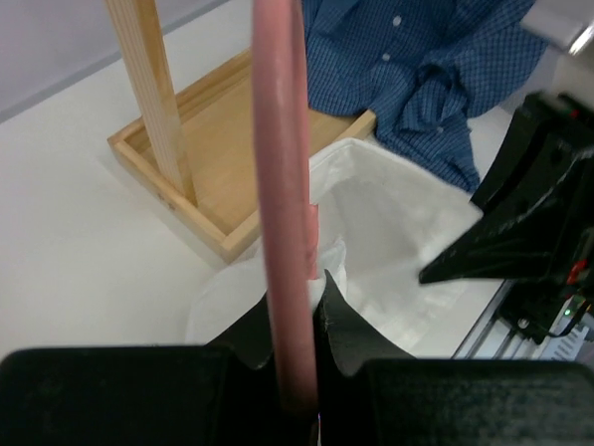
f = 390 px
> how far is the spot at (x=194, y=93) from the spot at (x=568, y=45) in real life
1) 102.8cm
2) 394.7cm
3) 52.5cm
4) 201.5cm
3)
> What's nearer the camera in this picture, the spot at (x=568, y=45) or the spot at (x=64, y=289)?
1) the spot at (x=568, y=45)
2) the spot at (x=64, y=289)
1)
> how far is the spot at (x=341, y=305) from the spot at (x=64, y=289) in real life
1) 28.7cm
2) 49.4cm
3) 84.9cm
2)
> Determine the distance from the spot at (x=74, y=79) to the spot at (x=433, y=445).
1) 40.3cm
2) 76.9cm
2)
